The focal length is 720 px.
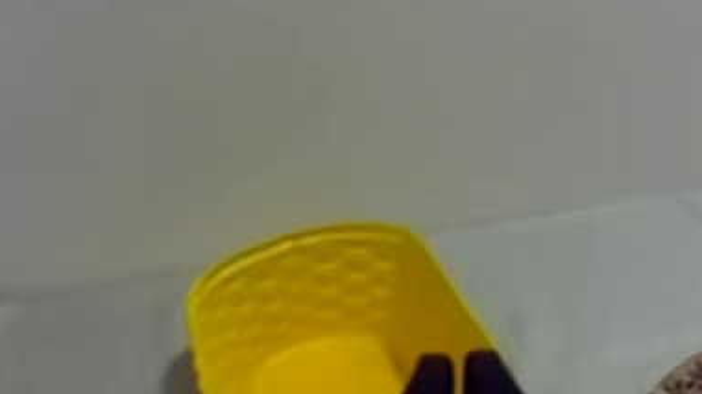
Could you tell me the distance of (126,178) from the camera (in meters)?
0.67

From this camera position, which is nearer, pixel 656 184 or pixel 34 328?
pixel 34 328

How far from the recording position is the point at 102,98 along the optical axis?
0.63 m

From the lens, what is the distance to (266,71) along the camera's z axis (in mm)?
638

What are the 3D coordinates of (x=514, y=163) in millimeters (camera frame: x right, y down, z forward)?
(165, -34, 712)

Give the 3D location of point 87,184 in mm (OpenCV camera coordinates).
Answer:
(-259, -14, 668)

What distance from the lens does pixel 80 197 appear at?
2.207 ft

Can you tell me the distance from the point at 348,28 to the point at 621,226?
0.35 m

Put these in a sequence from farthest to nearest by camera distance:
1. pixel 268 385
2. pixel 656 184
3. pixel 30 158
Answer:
pixel 656 184
pixel 30 158
pixel 268 385

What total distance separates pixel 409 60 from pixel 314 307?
23.9 centimetres

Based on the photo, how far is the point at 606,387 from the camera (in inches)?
21.39

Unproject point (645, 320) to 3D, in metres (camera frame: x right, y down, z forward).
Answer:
(0.264, 0.111, 0.599)

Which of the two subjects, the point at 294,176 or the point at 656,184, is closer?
the point at 294,176

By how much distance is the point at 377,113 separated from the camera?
67.1 centimetres

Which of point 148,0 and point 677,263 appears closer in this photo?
point 148,0

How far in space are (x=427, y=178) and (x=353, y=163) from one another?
77 millimetres

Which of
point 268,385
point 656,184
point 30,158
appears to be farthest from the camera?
point 656,184

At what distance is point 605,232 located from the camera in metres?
0.71

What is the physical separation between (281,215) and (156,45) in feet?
0.69

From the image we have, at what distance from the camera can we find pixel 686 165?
29.00 inches

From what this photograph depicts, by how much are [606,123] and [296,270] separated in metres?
0.35

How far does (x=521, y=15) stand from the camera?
63.9 cm

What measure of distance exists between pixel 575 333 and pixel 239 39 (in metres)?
0.40
